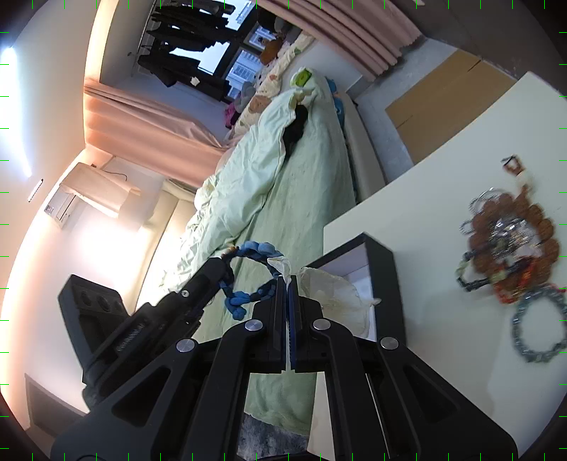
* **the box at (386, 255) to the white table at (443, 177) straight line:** 121 millimetres
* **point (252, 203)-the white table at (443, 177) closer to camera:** the white table at (443, 177)
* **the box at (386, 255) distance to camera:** 225 millimetres
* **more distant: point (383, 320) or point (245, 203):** point (245, 203)
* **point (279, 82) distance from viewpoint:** 1453 millimetres
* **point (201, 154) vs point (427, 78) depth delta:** 1247 millimetres
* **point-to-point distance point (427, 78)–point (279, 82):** 1110 millimetres
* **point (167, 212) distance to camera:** 2279 millimetres
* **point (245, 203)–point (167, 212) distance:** 1936 millimetres
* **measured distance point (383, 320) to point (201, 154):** 2274 millimetres
